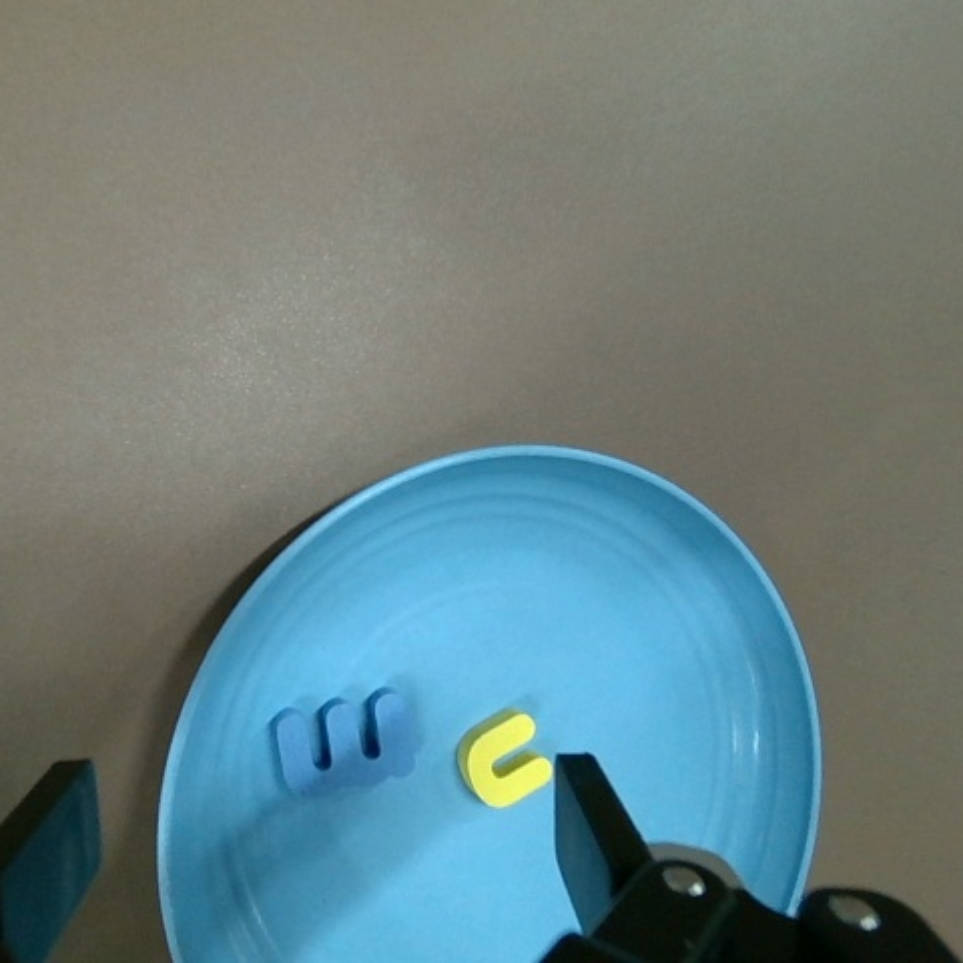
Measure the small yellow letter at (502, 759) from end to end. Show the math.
Actual size ≈ 2.4 cm
Opposite edges: (486, 720), (520, 800)
Size in pixels = √((520 − 486)² + (800 − 720)²) = 87 px
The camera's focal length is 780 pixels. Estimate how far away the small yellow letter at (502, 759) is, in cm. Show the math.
Depth = focal length × actual size ÷ size in pixels = 780 × 2.4 ÷ 87 = 21.5 cm
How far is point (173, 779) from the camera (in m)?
0.183
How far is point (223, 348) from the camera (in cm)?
21.3
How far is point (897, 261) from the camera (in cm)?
28.0
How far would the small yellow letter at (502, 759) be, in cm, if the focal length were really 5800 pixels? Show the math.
Depth = focal length × actual size ÷ size in pixels = 5800 × 2.4 ÷ 87 = 160.0 cm
